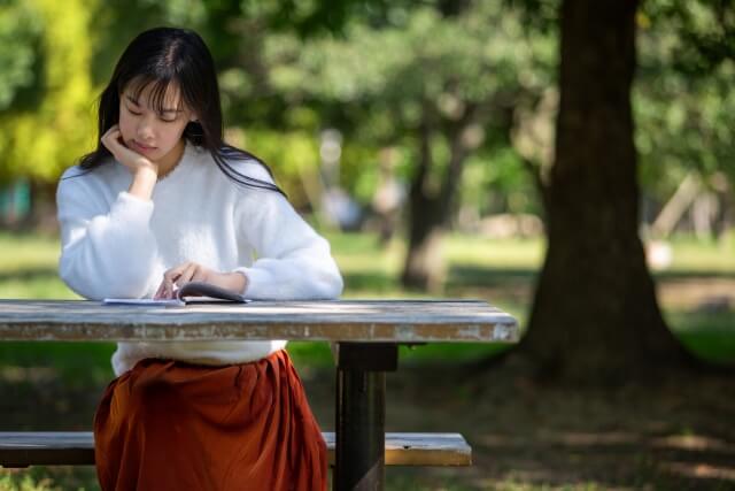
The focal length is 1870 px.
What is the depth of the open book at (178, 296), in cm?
426.0
